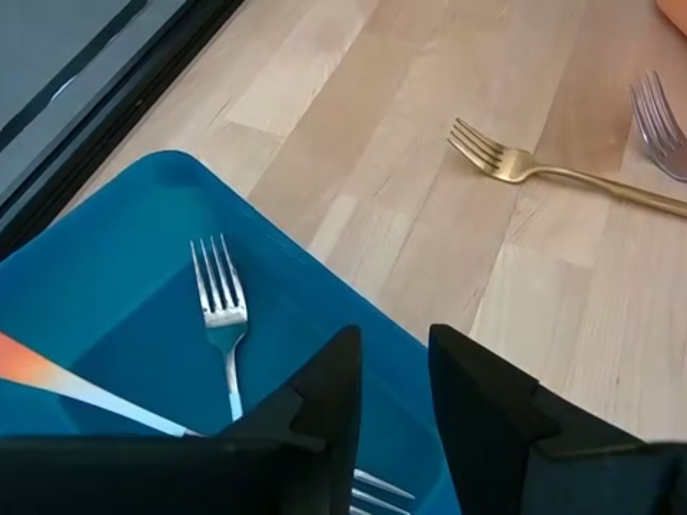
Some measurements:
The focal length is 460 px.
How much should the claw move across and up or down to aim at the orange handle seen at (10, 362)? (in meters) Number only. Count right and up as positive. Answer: (-0.136, -0.038)
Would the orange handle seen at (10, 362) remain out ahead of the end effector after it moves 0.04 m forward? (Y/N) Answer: Y
